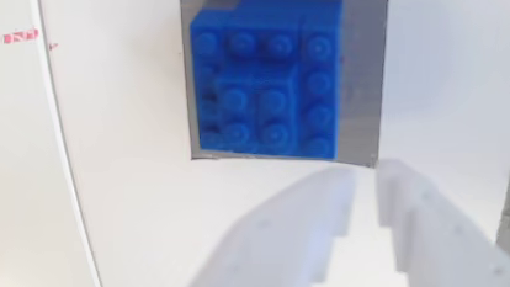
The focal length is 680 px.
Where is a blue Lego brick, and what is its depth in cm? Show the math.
Pixel: (265, 49)
Endpoints: (193, 74), (339, 78)
Size in pixels = sqrt((339 - 193)^2 + (78 - 74)^2) = 146 px
Physical size ≈ 3.2 cm
Distance from the camera = focal length * physical size / size in pixels = 680 * 3.2 / 146 = 14.9 cm
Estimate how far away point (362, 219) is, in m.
0.184
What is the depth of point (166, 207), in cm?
18.8
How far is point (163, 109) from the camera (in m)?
0.176
